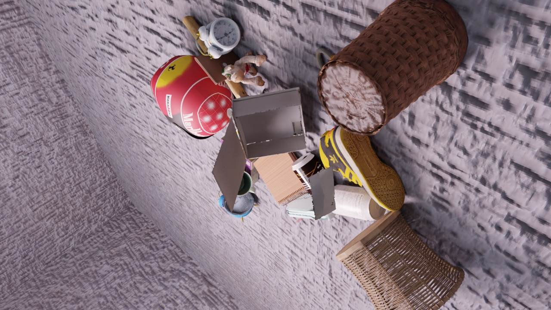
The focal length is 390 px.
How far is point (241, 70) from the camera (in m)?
0.94
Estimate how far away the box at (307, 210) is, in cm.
117.2
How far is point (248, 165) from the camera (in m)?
1.34
